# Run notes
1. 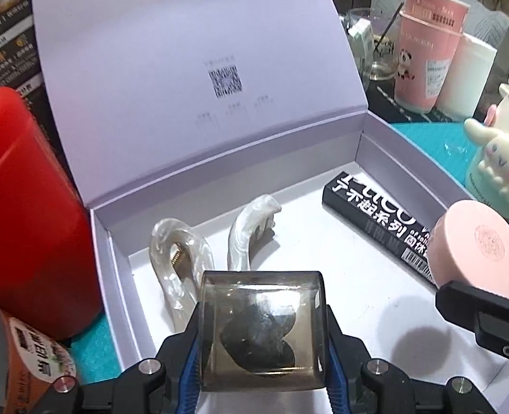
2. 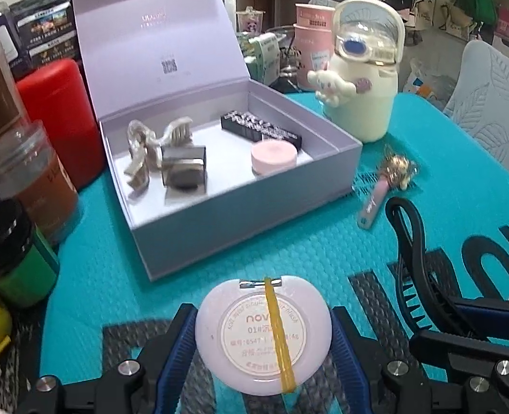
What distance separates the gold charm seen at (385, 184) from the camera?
28.8 cm.
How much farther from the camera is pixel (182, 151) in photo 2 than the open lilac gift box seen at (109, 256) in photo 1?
13.0 cm.
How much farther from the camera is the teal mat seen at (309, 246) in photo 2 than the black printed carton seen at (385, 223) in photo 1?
5.8 cm.
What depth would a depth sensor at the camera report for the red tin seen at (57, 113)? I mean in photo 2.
25.0 cm.
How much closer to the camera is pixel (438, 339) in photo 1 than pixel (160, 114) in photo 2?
21.4 cm.
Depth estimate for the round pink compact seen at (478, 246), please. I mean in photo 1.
9.0 cm.
